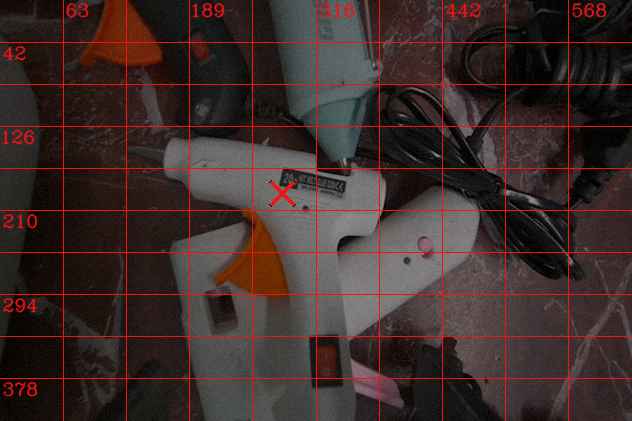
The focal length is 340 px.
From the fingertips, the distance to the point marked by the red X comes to 7.0 cm.
